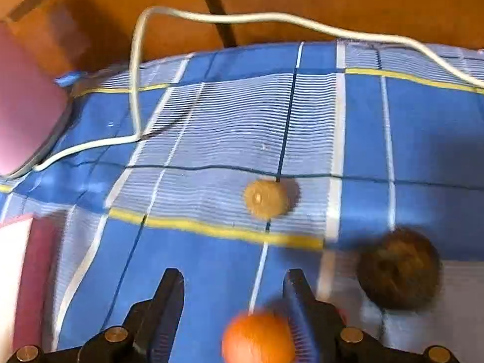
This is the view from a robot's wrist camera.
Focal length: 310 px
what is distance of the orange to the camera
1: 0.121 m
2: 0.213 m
1
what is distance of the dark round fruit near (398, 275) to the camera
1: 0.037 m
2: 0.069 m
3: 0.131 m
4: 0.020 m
3
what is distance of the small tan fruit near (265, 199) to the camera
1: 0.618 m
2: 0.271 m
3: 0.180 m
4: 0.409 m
3
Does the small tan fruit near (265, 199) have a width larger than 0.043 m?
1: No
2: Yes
1
